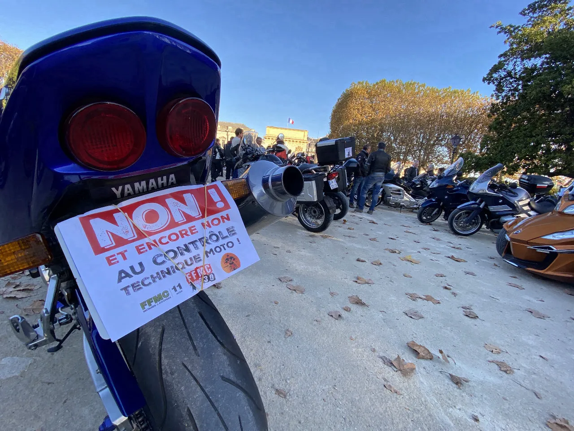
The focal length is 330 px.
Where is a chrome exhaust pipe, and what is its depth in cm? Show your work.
Position in the image: (270, 194)
Endpoints: (247, 231), (287, 166)
Apparent size = √((287 − 247)² + (231 − 166)²) = 76 px
Real size ≈ 14.8 cm
Distance from the camera = focal length × real size ÷ apparent size = 330 × 14.8 ÷ 76 = 64.3 cm
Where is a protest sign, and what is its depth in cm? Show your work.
Position in the image: (154, 252)
Endpoints: (78, 280), (241, 222)
Apparent size = √((241 − 78)² + (280 − 222)²) = 173 px
Real size ≈ 27.1 cm
Distance from the camera = focal length × real size ÷ apparent size = 330 × 27.1 ÷ 173 = 51.7 cm
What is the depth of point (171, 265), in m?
0.522
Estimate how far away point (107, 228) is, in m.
0.506
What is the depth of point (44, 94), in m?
0.472
